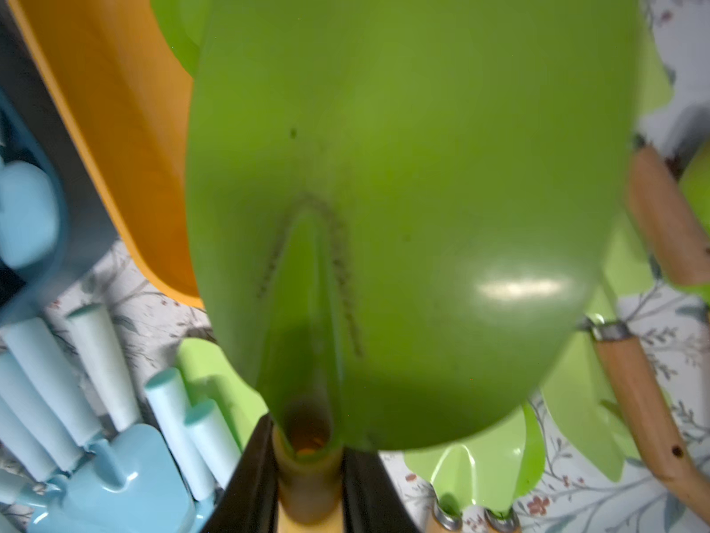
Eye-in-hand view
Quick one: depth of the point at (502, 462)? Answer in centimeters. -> Roughly 21.5 centimeters.
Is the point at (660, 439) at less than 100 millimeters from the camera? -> Nope.
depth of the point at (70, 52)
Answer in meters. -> Roughly 0.152 meters.
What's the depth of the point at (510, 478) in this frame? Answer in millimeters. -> Roughly 216 millimeters.
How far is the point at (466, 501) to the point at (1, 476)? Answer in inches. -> Roughly 15.5 inches.
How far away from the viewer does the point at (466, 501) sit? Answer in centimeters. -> Roughly 22.3 centimeters.
